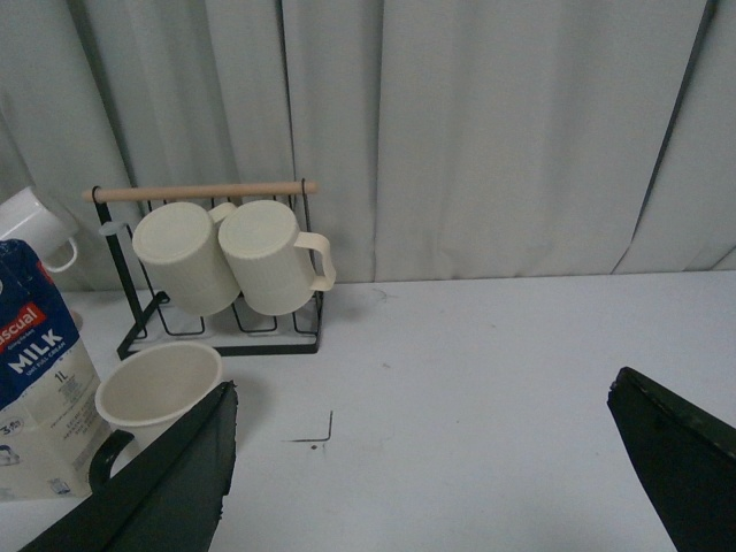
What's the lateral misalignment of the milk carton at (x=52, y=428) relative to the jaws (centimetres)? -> 23.4 cm left
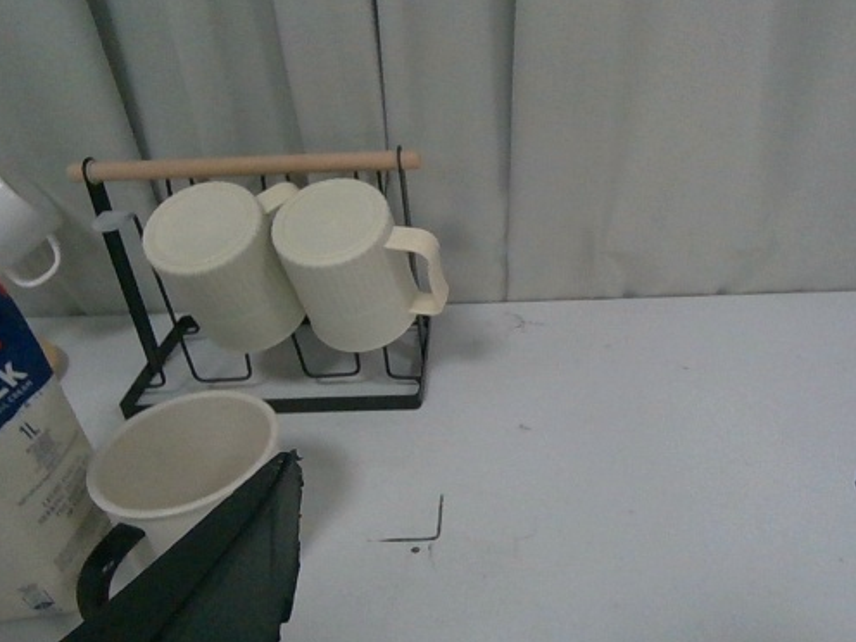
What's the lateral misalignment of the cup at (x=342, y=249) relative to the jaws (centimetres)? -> 10.2 cm left
